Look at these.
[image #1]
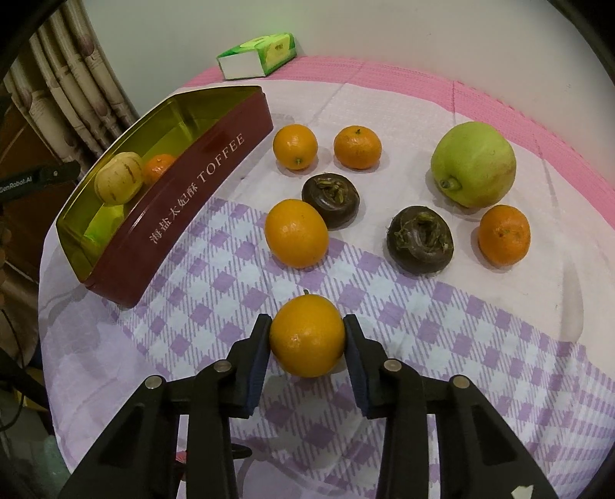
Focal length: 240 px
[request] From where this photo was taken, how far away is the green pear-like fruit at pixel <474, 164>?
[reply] Approx. 0.112 metres.
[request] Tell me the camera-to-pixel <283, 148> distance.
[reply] Approx. 0.164 metres.
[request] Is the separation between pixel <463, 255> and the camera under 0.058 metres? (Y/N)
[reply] N.
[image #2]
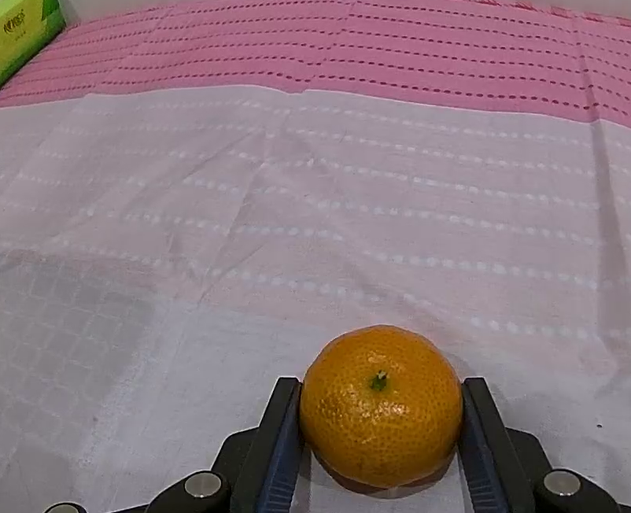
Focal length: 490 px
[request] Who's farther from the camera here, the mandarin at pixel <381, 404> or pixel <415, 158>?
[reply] Pixel <415, 158>.
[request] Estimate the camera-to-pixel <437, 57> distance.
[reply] Approx. 0.245 metres.
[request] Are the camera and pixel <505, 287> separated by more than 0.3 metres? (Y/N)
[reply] N.
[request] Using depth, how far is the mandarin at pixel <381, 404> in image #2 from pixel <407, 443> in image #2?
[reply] Approx. 0.010 metres.
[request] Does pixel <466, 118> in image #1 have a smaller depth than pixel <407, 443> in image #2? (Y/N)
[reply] N.
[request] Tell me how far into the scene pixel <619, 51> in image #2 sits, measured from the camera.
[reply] Approx. 0.234 metres.
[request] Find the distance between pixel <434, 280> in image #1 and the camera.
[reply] Approx. 0.131 metres.
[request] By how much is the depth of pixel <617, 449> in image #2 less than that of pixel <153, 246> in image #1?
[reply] 0.049 metres.
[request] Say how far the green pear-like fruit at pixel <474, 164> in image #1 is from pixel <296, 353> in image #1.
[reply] Approx. 0.150 metres.
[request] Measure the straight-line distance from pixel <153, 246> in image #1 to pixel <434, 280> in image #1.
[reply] Approx. 0.195 metres.
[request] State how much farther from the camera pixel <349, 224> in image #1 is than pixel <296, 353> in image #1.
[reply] Approx. 0.061 metres.
